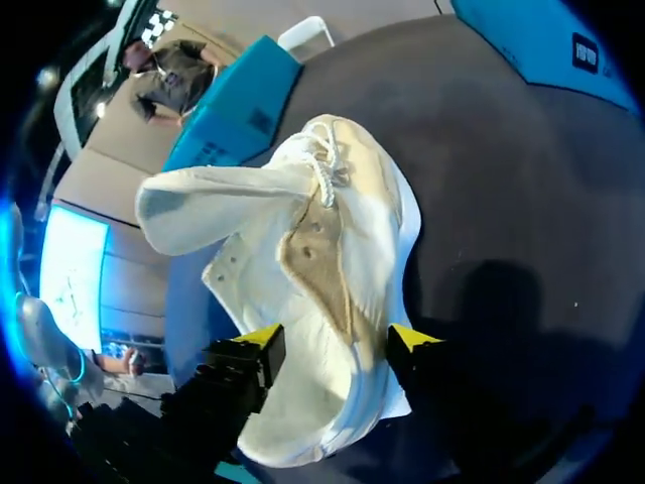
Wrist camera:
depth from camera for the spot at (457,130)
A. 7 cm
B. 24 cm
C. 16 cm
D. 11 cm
C

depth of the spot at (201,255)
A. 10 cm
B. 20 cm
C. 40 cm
C

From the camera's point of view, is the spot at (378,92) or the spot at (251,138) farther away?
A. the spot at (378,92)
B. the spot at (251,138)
B

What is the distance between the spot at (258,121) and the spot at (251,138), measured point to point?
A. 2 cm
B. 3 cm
B

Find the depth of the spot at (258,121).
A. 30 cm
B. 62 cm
A

